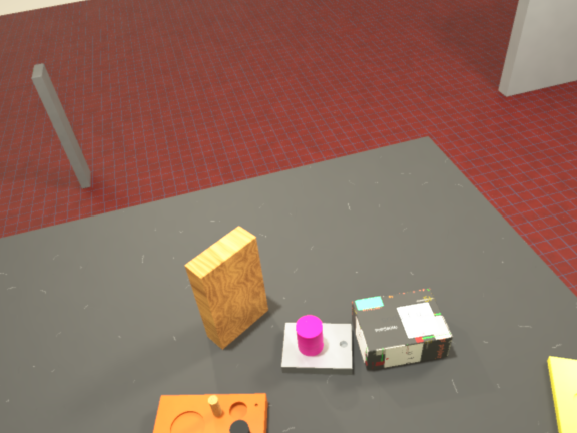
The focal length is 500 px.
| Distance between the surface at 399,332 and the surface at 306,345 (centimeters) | 11.6 centimetres |
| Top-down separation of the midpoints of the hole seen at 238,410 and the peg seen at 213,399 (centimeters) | 2.4 centimetres |
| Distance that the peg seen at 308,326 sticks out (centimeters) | 4.1 centimetres |
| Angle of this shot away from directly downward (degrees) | 48° |
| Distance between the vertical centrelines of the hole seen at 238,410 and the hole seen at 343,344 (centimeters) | 15.7 centimetres |
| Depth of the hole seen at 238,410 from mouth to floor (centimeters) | 0.8 centimetres |
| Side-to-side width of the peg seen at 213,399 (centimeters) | 1.1 centimetres |
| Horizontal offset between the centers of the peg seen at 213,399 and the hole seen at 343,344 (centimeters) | 17.8 centimetres |
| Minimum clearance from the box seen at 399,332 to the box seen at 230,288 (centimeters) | 11.8 centimetres |
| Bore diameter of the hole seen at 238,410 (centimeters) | 2.2 centimetres |
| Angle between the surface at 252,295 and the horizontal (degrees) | 90° |
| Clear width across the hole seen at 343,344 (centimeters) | 1.1 centimetres |
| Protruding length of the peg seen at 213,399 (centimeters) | 3.0 centimetres |
